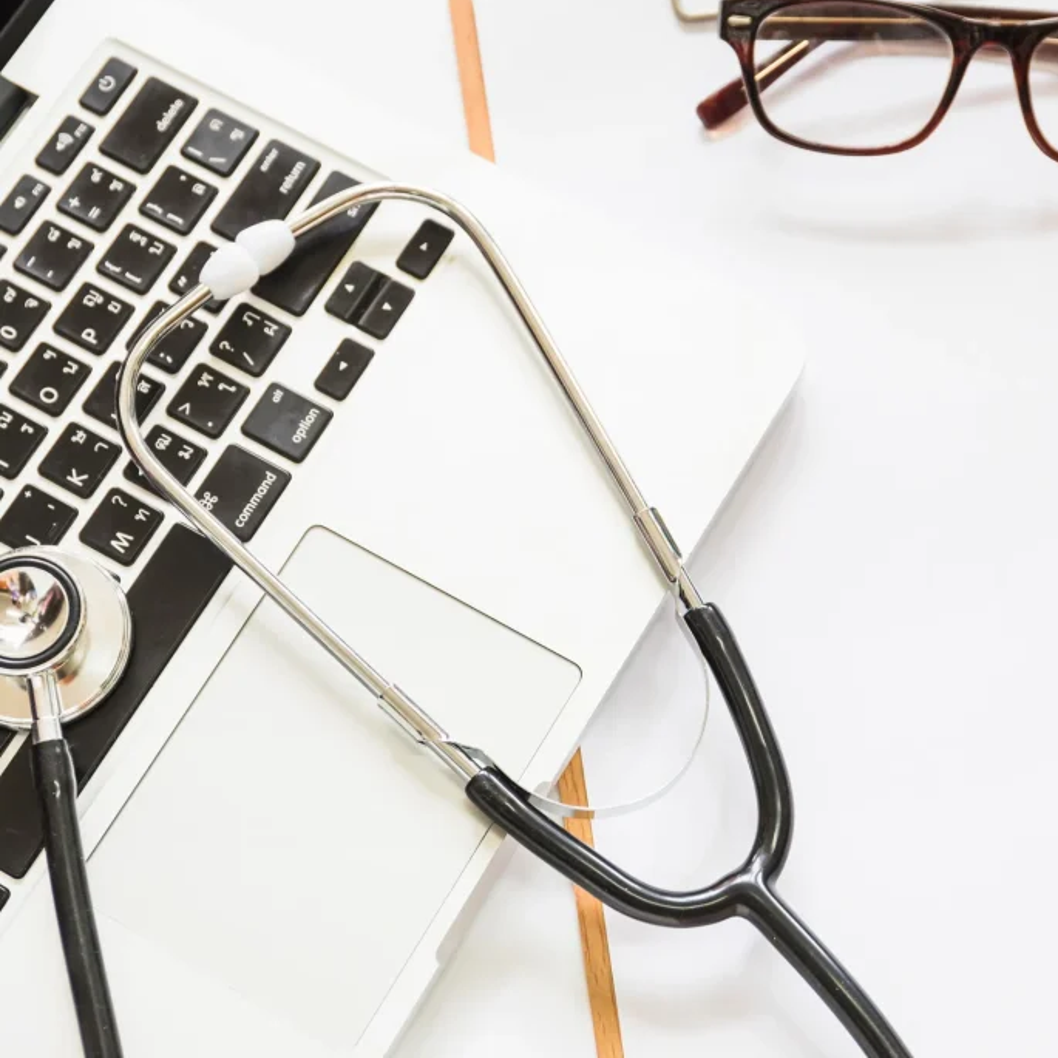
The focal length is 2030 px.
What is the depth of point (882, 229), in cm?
55.1
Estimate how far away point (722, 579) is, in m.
0.53
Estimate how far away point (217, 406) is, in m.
0.49
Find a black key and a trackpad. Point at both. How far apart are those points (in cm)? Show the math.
Black key: pixel (315, 252), depth ≈ 50.6 cm
Trackpad: pixel (323, 791), depth ≈ 47.6 cm
Gap in the image plane ≈ 13.0 cm
Depth gap = 50.6 - 47.6 = 3.0 cm
Total distance = √(gap in the image plane² + depth gap²) = √(13.0² + 3.0²) = 13.3 cm
